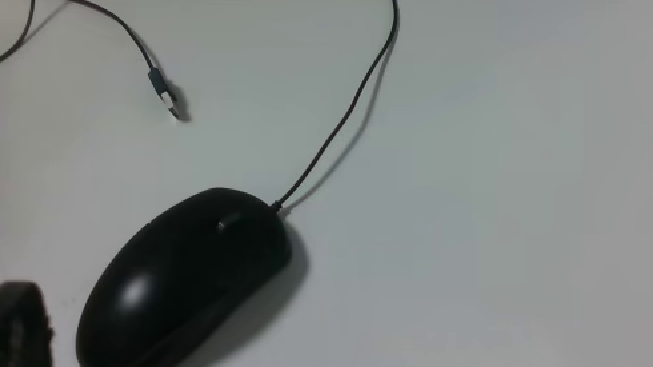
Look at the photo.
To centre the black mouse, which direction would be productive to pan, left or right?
Left.
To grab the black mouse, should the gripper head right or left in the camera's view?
Left.
